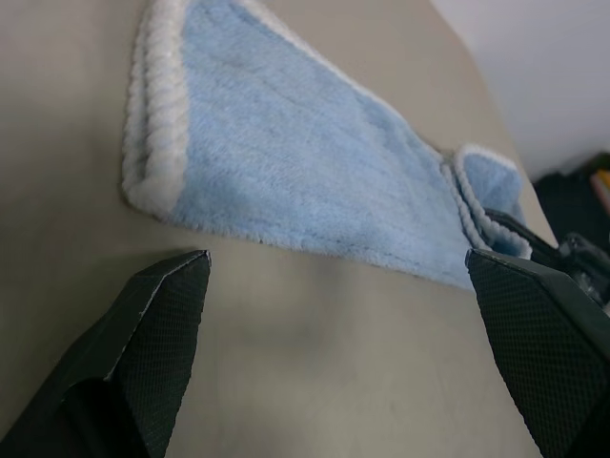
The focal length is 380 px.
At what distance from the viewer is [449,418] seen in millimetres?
166

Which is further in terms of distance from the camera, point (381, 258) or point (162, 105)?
point (381, 258)

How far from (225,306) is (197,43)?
8.8cm

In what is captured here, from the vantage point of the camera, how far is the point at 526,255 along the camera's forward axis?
0.274 meters

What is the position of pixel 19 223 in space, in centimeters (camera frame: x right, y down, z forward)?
(-5.9, -0.1, 7.7)

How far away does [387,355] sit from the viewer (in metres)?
0.150

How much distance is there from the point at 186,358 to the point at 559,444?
0.243 feet

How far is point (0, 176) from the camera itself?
7.7cm

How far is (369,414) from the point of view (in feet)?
0.431

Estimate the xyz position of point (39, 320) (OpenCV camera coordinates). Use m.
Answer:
(-0.052, 0.018, 0.073)

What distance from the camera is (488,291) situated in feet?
0.300

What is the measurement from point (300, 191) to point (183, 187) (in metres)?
0.047

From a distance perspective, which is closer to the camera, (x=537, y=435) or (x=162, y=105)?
(x=537, y=435)

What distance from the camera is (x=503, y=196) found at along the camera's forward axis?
12.91 inches

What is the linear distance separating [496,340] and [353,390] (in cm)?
5.9

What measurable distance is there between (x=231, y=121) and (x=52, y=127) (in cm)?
4.9

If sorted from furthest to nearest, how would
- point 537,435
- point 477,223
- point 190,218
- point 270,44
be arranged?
point 477,223
point 270,44
point 190,218
point 537,435

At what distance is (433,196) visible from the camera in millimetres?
240

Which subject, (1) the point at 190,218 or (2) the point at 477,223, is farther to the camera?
(2) the point at 477,223

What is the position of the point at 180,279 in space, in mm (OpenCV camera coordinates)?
(-26, 10, 80)

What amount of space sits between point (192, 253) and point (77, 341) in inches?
1.42

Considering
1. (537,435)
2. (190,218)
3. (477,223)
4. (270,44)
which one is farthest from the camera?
(477,223)

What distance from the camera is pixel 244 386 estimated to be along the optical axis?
0.330 feet
